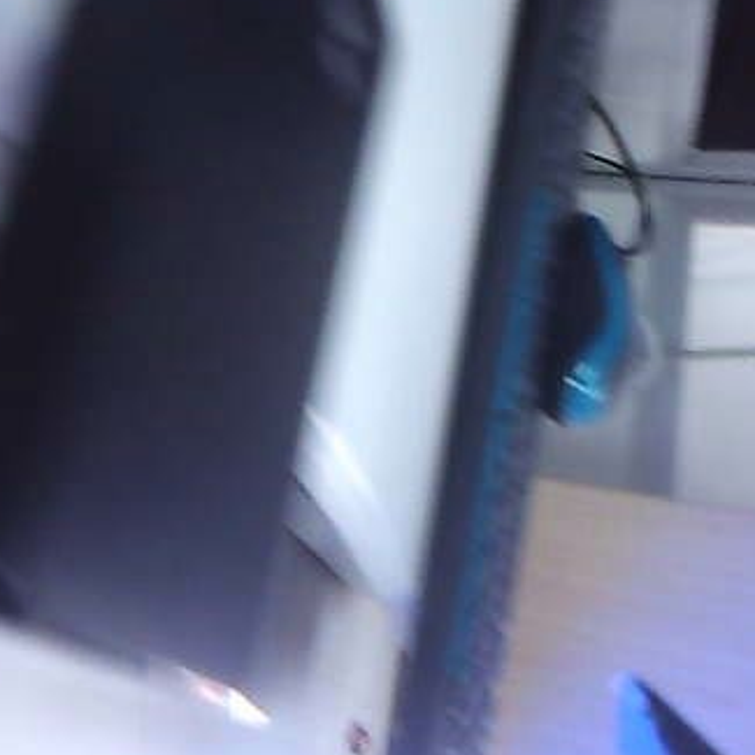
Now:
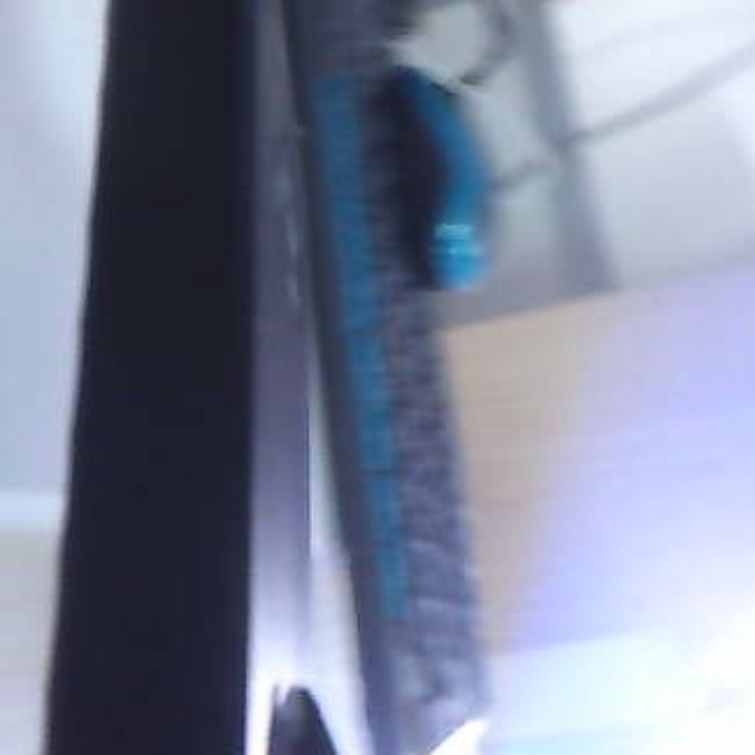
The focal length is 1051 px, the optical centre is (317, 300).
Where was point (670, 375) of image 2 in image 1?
[709, 596]
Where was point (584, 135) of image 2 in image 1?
[690, 354]
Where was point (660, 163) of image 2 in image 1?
[752, 405]
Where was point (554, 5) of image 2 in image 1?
[697, 225]
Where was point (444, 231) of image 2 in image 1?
[581, 368]
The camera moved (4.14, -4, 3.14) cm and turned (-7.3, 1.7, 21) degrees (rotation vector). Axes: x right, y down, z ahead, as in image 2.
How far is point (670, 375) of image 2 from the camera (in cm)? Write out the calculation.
Match in image 1: (709, 596)
Lens distortion: small
Corrected for the turn = (709, 596) rotated by (7.3, -1.7, -21) degrees = (721, 308)
Disparity in y = 308 - 375 = -67 px
Pixels from centre = 308 - 300 = 8 px
Depth = (focal length * move down - pixels from centre * move ahead) / disparity = (1051 * (-4) - 8 * 3.14) / (-67) = (-4204 - 25.12) / (-67) = -4229.12 / (-67) = 63.1 cm
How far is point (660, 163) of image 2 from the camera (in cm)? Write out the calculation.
Match in image 1: (752, 405)
Lens distortion: small
Corrected for the turn = (752, 405) rotated by (7.3, -1.7, -21) degrees = (703, 117)
Disparity in y = 117 - 163 = -46 px
Pixels from centre = 117 - 300 = -183 px
Depth = (focal length * move down - pixels from centre * move ahead) / disparity = (1051 * (-4) - (-183) * 3.14) / (-46) = (-4204 - (-574.62)) / (-46) = -3629.38 / (-46) = 78.9 cm
